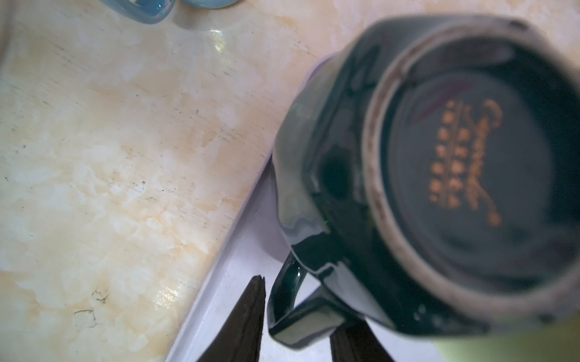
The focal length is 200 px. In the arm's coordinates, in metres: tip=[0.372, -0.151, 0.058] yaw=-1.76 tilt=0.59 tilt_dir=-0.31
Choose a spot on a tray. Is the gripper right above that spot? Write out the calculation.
Tray: at (254, 250)
Where the gripper would land: (292, 287)
Gap right in the picture ≈ -0.022 m
Gap up in the picture ≈ 0.006 m
Picture right, in the arm's axes = (cos(yaw), sin(yaw)) = (cos(-1.76), sin(-1.76)) = (-0.188, -0.982)
Picture up, in the arm's axes = (-sin(yaw), cos(yaw)) = (0.982, -0.188)
Move = gap right · picture right + gap up · picture up = -0.022 · (-0.188, -0.982) + 0.006 · (0.982, -0.188) = (0.010, 0.020) m
Target = tip + move = (0.372, -0.151) + (0.010, 0.020) = (0.382, -0.131) m
Distance to move = √(0.010² + 0.020²) = 0.022 m
Lined up (within 0.02 m)? 0.022 ≥ 0.02, so no
